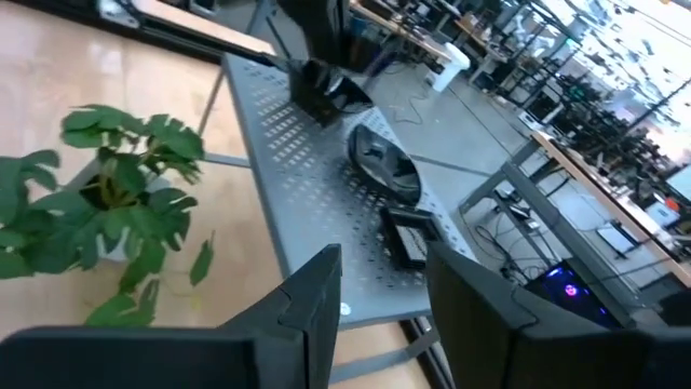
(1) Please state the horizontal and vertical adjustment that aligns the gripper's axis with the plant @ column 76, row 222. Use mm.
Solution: 200 to the left, 46 down
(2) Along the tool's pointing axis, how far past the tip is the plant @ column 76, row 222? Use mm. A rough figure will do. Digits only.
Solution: 124
